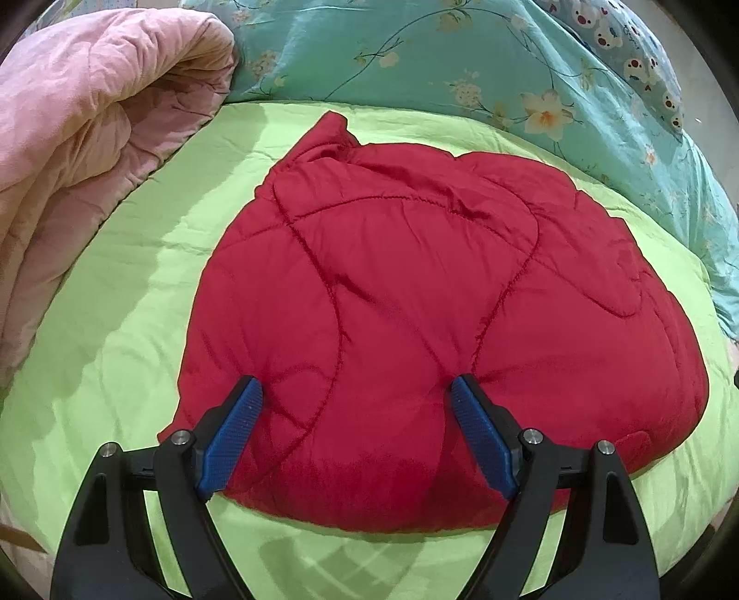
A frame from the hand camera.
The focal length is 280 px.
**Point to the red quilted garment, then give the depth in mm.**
x=415, y=314, 122 millimeters

